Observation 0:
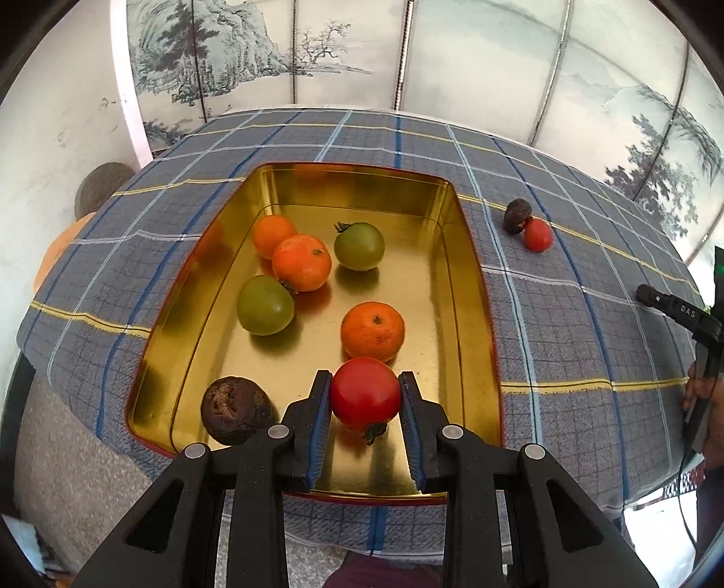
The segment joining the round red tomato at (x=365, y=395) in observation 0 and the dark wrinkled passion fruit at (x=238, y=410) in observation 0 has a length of 7 cm.
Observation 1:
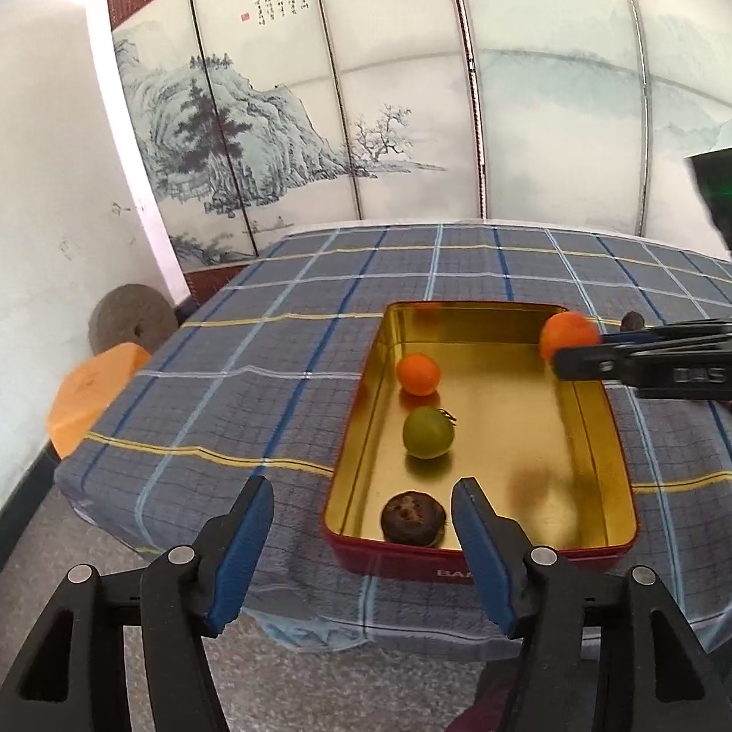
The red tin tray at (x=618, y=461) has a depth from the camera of 18 cm.
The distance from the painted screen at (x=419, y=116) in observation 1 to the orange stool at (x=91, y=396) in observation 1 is 116 cm.
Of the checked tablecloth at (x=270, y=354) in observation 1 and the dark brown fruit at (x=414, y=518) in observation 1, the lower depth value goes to the dark brown fruit.
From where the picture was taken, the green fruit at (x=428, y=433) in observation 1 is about 24 cm away.
